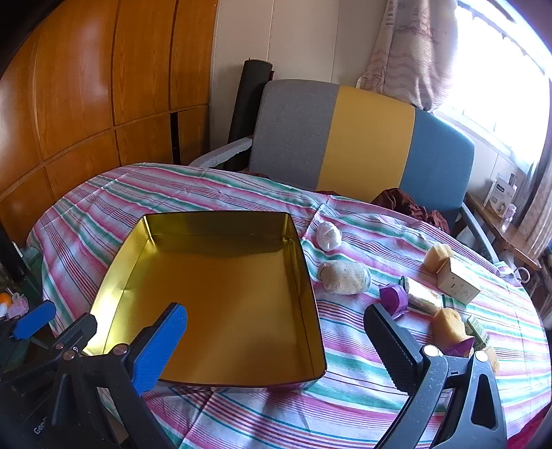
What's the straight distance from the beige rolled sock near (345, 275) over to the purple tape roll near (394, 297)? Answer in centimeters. 9
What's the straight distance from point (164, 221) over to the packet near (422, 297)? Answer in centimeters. 48
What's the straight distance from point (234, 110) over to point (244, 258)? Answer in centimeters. 105
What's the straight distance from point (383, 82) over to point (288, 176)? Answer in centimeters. 73
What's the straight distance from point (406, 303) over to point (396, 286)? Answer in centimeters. 3
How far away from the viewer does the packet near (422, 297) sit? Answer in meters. 0.29
